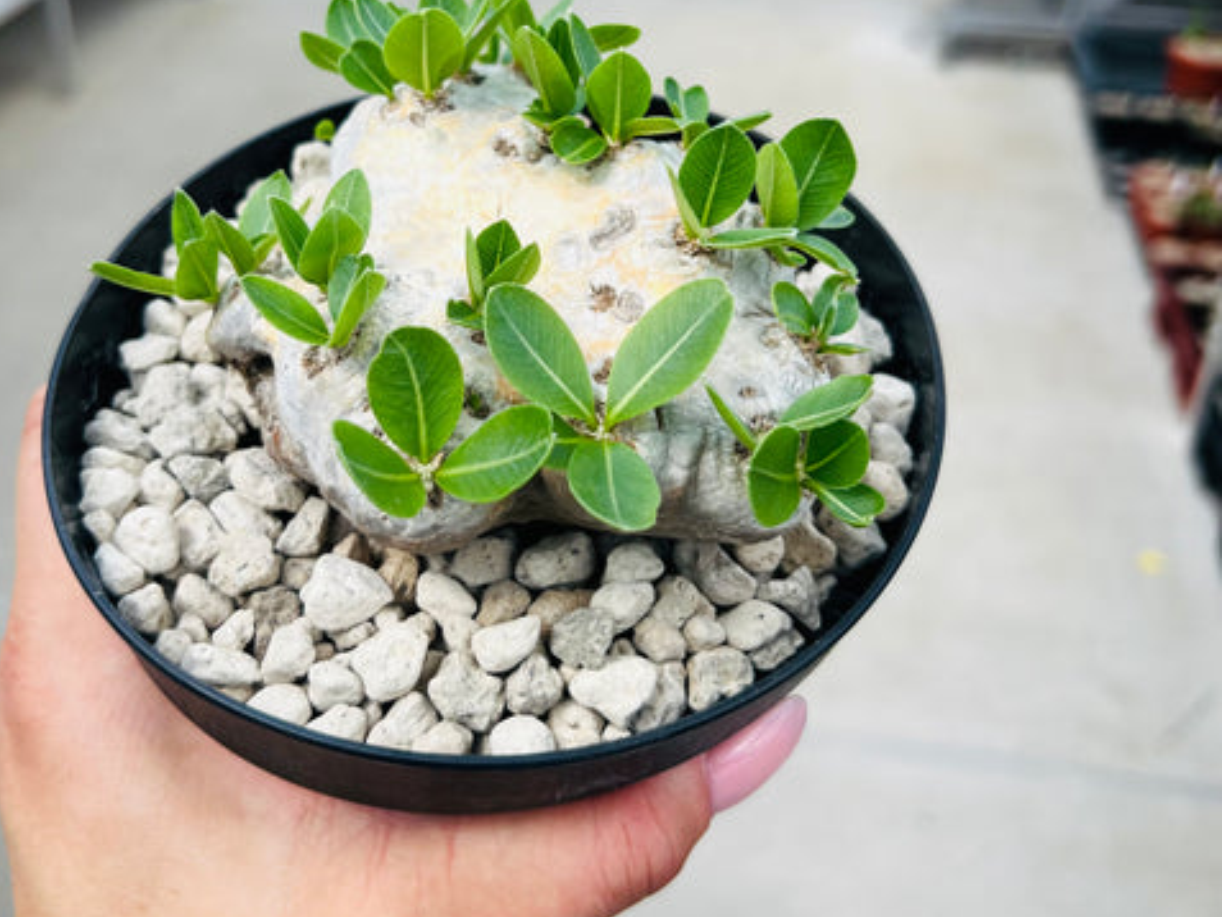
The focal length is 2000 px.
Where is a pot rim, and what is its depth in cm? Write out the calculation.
Location: (472, 759)
Edge pixels: (49, 498), (903, 559)
Apparent size = √((903 − 49)² + (559 − 498)²) = 856 px
Physical size ≈ 13.0 cm
Distance from the camera = focal length × physical size / apparent size = 2000 × 13.0 / 856 = 30.4 cm
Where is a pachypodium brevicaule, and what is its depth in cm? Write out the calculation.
Location: (518, 280)
Edge pixels: (180, 195), (864, 380)
Apparent size = √((864 − 180)² + (380 − 195)²) = 709 px
Physical size ≈ 10.8 cm
Distance from the camera = focal length × physical size / apparent size = 2000 × 10.8 / 709 = 30.5 cm
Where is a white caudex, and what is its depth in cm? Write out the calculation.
Location: (575, 275)
Edge pixels: (231, 290), (821, 382)
Apparent size = √((821 − 231)² + (382 − 290)²) = 597 px
Physical size ≈ 9.6 cm
Distance from the camera = focal length × physical size / apparent size = 2000 × 9.6 / 597 = 32.2 cm
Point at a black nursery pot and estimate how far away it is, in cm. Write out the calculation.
Location: (413, 769)
Edge pixels: (52, 493), (882, 585)
Apparent size = √((882 − 52)² + (585 − 493)²) = 835 px
Physical size ≈ 13.2 cm
Distance from the camera = focal length × physical size / apparent size = 2000 × 13.2 / 835 = 31.6 cm
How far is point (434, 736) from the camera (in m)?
0.30
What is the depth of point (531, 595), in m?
0.33
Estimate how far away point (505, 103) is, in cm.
34.4
